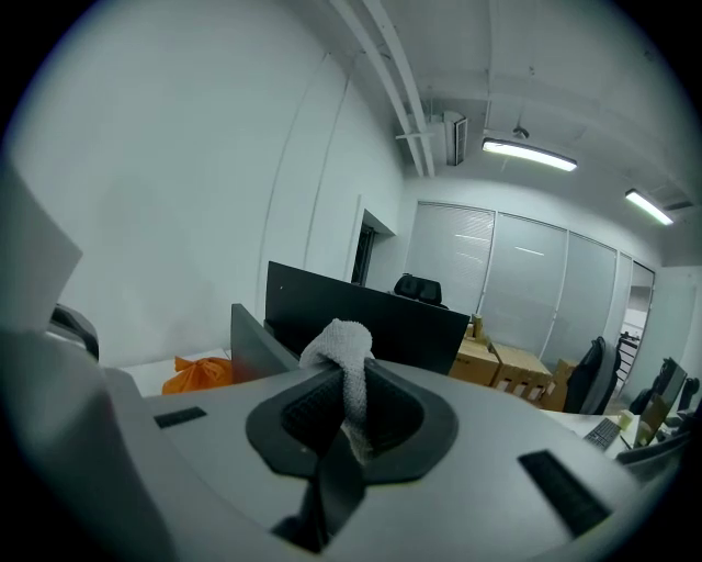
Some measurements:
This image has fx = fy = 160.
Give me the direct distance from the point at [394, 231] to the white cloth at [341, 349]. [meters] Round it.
2.5 m
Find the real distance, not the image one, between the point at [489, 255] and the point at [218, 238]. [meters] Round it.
2.8 m
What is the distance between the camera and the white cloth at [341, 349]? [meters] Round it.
0.1 m
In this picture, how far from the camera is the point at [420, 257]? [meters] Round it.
2.4 m
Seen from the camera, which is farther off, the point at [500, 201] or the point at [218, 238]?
the point at [500, 201]
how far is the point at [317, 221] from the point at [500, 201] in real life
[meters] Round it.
2.5 m
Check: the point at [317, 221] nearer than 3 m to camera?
yes
